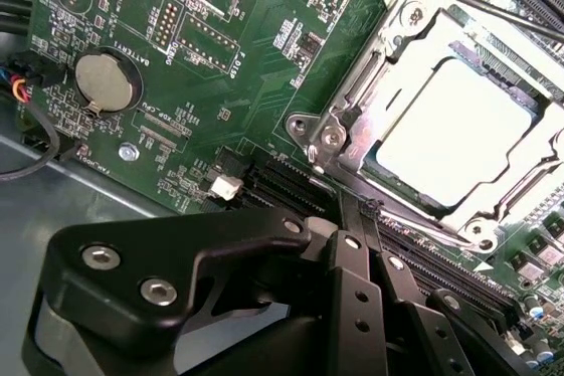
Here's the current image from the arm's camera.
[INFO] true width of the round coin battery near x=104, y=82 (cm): 2
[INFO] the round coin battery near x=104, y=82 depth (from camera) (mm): 139
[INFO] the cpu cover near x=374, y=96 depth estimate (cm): 13
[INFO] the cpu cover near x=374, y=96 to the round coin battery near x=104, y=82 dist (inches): 4
